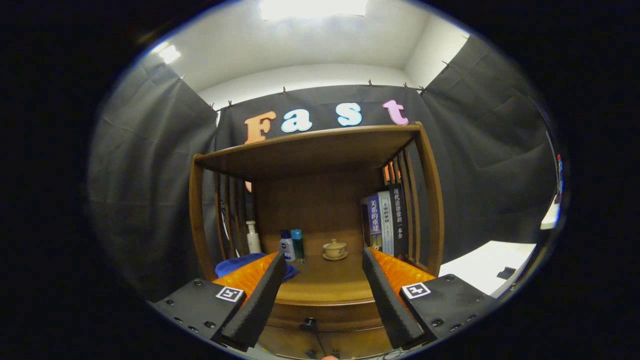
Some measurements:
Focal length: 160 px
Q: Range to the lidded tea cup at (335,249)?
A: 53.4 cm.
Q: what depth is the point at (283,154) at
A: 42.0 cm.
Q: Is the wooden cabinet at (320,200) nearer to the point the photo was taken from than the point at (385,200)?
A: Nope.
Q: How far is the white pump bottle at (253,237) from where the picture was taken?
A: 55.6 cm.
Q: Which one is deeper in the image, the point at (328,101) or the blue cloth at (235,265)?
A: The point at (328,101).
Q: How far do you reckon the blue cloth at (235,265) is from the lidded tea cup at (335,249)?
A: 33.7 cm.
